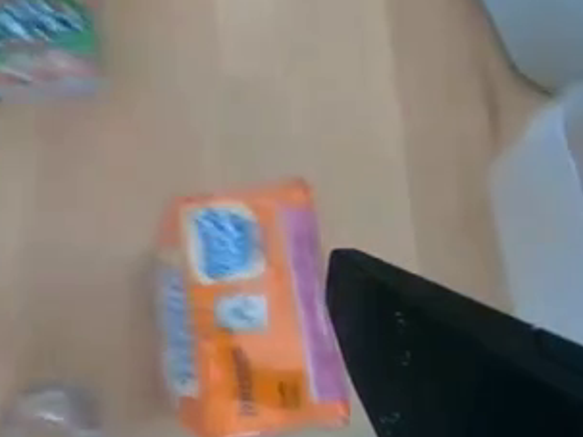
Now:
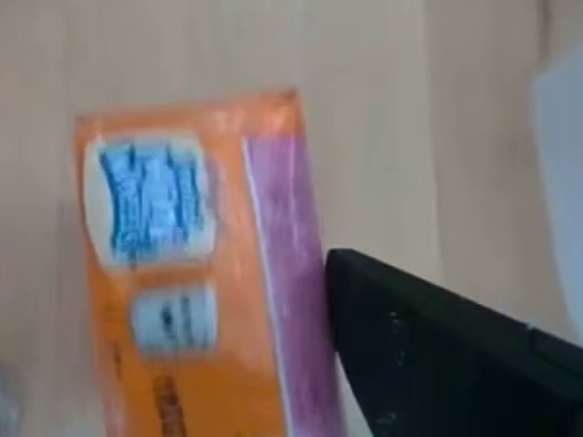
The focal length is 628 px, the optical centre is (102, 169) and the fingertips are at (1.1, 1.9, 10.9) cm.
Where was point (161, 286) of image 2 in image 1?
[233, 292]
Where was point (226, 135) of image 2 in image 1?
[268, 206]
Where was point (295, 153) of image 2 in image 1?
[309, 218]
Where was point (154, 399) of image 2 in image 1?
[232, 359]
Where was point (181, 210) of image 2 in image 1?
[244, 249]
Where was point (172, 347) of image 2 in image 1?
[240, 328]
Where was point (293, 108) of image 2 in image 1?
[305, 192]
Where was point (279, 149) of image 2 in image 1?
[301, 215]
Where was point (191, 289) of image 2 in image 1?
[251, 294]
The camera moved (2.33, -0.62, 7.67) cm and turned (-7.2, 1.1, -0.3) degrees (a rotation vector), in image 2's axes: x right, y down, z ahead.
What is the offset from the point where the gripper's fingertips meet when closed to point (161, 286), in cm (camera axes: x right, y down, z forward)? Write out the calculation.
In image 1: (233, 292)
Lens distortion: small
Corrected for the turn = (233, 292) rotated by (7.2, -1.1, 0.3) degrees = (218, 212)
Disparity in y = 212 - 286 = -74 px
Pixels from centre = 212 - 169 = 43 px
Depth = (focal length * move down - pixels from centre * move ahead) / disparity = (628 * (-0.62) - 43 * 7.67) / (-74) = (-389.36 - 329.81) / (-74) = -719.17 / (-74) = 9.7 cm
Right of the camera = (x - centre x) * depth / focal length = (161 - 102) * 9.7 / 628 = 0.9 cm
Down from the camera = (y - centre y) * depth / focal length = (286 - 169) * 9.7 / 628 = 1.8 cm
From the fingertips = (right, down, depth) - fingertips = (0.9, 1.8, 9.7) - (1.1, 1.9, 10.9) = (-0.2, -0.1, -1.2) cm
Between the fingers? yes
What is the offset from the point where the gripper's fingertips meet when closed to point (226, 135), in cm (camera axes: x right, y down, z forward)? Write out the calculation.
In image 1: (268, 206)
Lens distortion: small
Corrected for the turn = (268, 206) rotated by (7.2, -1.1, 0.3) degrees = (255, 128)
Disparity in x = 255 - 226 = 29 px
Pixels from centre = 255 - 102 = 153 px
Depth = (focal length * move right - pixels from centre * move ahead) / disparity = (628 * 2.33 - 153 * 7.67) / 29 = (1463.24 - 1173.51) / 29 = 289.73 / 29 = 10.0 cm
Right of the camera = (x - centre x) * depth / focal length = (226 - 102) * 10.0 / 628 = 2.0 cm
Down from the camera = (y - centre y) * depth / focal length = (135 - 169) * 10.0 / 628 = -0.5 cm
From the fingertips = (right, down, depth) - fingertips = (2.0, -0.5, 10.0) - (1.1, 1.9, 10.9) = (0.9, -2.4, -0.9) cm
Between the fingers? no
